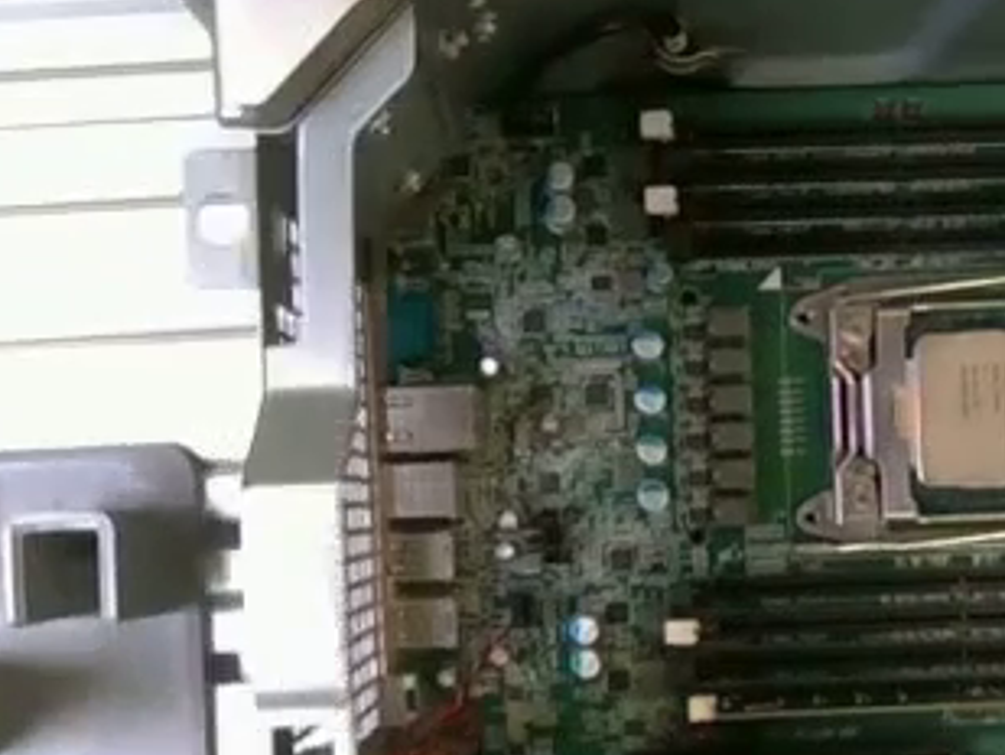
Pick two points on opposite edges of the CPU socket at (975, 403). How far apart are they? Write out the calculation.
Actual span ≈ 7.6 cm
Endpoints: (971, 276), (980, 549)
Span in pixels = sqrt((980 - 971)^2 + (549 - 276)^2) = 273 px
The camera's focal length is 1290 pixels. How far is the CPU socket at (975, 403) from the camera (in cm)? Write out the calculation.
Depth = focal length * actual span / span in pixels = 1290 * 7.6 / 273 = 35.9 cm
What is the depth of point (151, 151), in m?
0.376
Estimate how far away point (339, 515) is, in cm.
20.8
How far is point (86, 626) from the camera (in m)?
0.372
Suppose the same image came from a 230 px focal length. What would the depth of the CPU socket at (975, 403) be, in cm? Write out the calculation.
Depth = focal length * actual span / span in pixels = 230 * 7.6 / 273 = 6.4 cm
